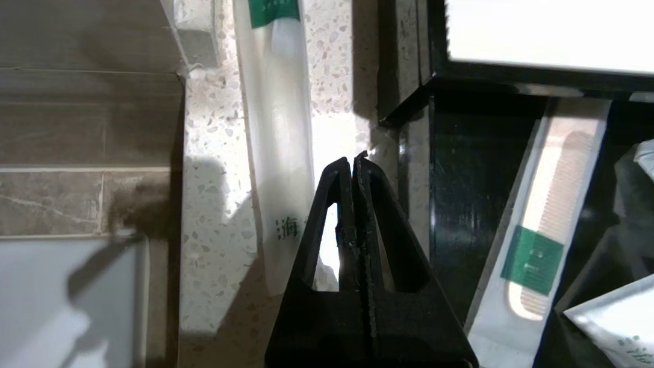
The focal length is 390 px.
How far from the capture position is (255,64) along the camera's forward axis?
201 millimetres

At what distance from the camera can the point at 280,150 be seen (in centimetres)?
19.5

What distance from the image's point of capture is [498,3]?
16.5 centimetres

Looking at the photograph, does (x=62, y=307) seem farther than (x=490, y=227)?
Yes

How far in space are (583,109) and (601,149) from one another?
24 mm

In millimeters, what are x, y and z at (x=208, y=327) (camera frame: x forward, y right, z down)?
(187, -57, 69)

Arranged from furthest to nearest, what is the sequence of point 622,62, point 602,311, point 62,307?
point 62,307 → point 602,311 → point 622,62

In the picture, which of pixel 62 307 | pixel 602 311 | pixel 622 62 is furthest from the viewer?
pixel 62 307

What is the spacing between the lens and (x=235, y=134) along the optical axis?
202 mm

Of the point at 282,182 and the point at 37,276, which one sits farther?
the point at 37,276

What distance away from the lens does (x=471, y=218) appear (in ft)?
0.667

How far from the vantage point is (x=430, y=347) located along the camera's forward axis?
6.9 centimetres

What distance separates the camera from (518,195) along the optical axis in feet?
0.674

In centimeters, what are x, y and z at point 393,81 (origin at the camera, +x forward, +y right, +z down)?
(19.3, 3.2, -5.0)

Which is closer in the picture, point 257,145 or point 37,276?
point 257,145

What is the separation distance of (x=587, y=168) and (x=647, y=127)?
0.042 meters

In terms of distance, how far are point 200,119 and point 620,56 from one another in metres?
0.195

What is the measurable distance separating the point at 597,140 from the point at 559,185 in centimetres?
3.5

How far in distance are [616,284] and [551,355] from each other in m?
0.051

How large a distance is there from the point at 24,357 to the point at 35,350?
1.3cm

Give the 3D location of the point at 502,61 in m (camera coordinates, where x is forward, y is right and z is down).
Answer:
(0.162, 0.071, -0.050)

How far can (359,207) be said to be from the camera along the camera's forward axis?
4.36 inches

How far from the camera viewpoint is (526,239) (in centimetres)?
20.2
